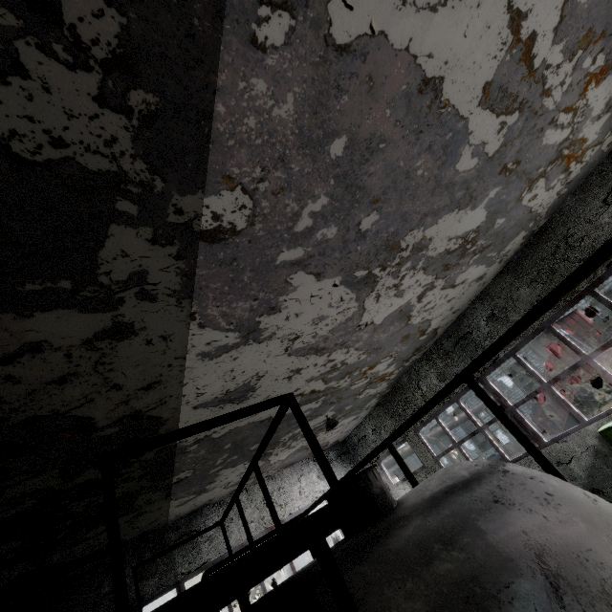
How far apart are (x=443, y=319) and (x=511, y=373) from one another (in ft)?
155

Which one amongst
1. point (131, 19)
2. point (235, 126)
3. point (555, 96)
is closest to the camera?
point (131, 19)

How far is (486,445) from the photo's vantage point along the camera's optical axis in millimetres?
37625

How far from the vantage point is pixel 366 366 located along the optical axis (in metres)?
9.67

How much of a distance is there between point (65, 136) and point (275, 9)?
6.19 ft

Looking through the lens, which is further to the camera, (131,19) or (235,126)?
(235,126)

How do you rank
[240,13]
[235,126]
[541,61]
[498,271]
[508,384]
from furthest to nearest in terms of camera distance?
[508,384] → [498,271] → [541,61] → [235,126] → [240,13]

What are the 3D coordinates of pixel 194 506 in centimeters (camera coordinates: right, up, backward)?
(-430, -773, -1180)

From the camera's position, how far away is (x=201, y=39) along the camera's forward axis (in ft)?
7.53

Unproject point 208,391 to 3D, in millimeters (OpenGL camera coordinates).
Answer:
(-1927, -1699, -6074)

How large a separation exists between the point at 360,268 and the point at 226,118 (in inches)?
134

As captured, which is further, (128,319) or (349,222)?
(349,222)

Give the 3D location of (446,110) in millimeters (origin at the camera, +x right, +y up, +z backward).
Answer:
(1776, 2479, -3879)

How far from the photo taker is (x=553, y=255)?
810 centimetres

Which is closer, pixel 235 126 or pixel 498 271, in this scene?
pixel 235 126

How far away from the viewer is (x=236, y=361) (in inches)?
227

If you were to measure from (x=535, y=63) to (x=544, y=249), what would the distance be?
5.65 metres

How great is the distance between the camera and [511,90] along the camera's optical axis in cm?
416

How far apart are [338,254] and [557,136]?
461cm

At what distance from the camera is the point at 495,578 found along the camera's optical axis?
7.26 ft

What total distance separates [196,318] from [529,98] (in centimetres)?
580

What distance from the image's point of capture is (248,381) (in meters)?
6.55

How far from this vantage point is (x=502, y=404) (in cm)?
969
